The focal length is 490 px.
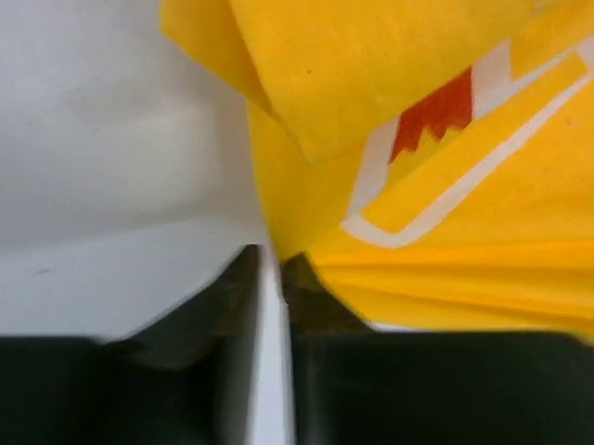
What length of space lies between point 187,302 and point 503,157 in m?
0.120

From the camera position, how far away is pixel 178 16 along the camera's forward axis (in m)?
0.133

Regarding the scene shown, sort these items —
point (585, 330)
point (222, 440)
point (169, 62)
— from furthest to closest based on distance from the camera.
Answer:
point (585, 330)
point (169, 62)
point (222, 440)

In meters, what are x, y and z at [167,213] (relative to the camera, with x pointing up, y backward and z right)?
(0.003, -0.163, -0.044)

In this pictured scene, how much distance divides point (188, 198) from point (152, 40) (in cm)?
5.1

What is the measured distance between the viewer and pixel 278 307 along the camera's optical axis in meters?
0.186

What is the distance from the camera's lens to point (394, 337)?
0.035 m

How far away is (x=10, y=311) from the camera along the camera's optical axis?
169mm

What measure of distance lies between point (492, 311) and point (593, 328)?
53 millimetres

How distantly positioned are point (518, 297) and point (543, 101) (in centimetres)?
6.9

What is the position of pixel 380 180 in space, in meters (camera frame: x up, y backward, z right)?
(0.013, -0.152, 0.026)

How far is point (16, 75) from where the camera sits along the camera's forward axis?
5.32 inches

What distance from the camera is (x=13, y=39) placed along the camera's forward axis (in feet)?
0.429

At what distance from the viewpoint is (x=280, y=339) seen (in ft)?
0.639

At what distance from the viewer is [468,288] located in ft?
0.556

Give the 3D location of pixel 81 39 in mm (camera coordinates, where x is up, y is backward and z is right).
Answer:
(52, -134, -61)

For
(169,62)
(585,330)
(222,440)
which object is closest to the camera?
(222,440)

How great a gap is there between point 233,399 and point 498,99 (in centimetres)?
11.7

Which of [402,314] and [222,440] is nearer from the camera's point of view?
[222,440]

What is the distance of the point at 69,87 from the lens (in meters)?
0.139

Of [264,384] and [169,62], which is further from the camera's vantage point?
[264,384]

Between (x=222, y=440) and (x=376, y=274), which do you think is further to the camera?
(x=376, y=274)
